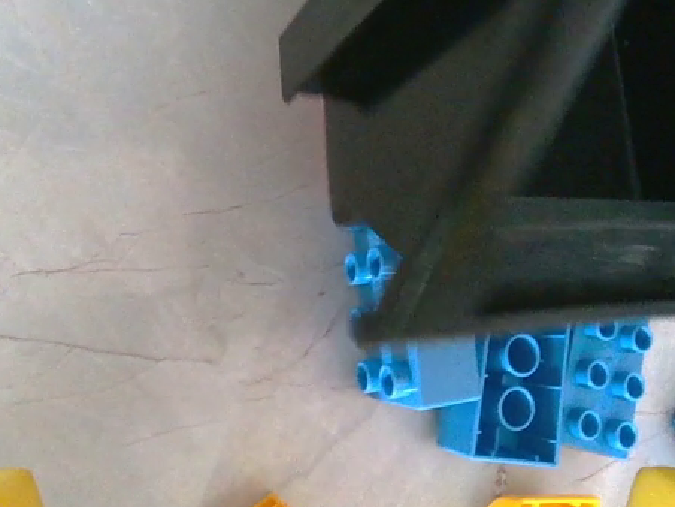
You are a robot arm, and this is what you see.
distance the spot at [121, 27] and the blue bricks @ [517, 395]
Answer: roughly 15.7 centimetres
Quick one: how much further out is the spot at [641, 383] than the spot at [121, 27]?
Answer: roughly 2.6 centimetres
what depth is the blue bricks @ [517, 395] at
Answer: roughly 17.7 centimetres
